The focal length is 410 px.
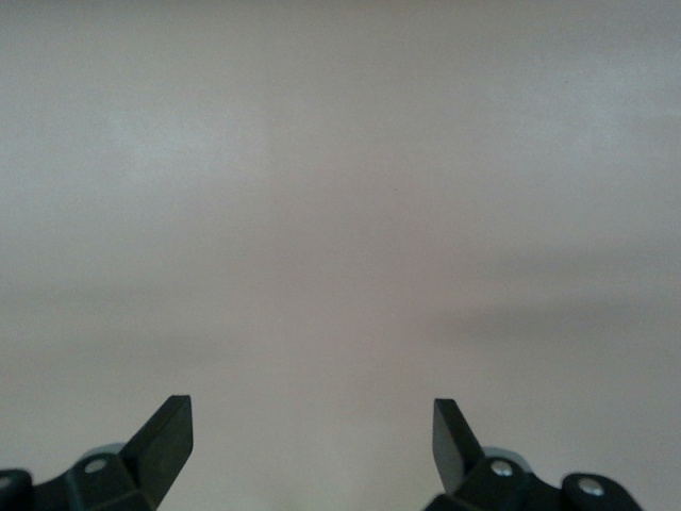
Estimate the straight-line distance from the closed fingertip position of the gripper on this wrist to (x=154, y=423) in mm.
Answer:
61

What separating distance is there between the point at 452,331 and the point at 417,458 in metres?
0.203

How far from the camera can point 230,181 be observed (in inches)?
21.38

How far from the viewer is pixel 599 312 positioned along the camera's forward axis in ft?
1.797

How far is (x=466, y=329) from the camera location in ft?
1.847

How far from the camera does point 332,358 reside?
58.2 cm

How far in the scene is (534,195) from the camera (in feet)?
1.721

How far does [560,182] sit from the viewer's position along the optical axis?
520 millimetres

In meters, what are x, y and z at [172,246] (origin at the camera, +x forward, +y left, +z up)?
(0.564, 0.234, 0.015)

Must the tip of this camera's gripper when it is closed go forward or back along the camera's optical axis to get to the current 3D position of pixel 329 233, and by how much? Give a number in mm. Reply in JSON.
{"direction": "forward", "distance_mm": 386}

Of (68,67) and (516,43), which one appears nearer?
(516,43)

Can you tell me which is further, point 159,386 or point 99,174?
point 159,386

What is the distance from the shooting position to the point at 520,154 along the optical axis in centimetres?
51.6

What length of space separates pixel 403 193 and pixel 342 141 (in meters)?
0.104

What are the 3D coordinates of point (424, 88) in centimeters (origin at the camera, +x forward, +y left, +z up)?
(50.8, -10.0, 20.9)

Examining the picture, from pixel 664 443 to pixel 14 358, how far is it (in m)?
0.951

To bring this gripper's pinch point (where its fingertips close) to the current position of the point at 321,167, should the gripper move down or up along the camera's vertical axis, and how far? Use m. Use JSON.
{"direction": "up", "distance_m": 0.175}

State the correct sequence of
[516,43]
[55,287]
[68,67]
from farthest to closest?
[55,287]
[68,67]
[516,43]

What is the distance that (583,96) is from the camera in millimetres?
499

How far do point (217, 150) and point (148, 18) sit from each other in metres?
0.180

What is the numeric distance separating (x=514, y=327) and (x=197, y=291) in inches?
17.31

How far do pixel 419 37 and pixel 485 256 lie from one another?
28.5 centimetres

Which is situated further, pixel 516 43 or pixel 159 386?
pixel 159 386

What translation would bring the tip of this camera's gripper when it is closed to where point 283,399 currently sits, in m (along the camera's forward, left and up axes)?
(0.435, 0.076, -0.148)

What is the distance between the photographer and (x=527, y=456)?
592 mm

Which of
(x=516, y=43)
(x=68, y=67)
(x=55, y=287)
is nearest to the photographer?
(x=516, y=43)

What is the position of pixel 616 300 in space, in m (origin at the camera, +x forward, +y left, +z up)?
(0.543, -0.364, -0.058)
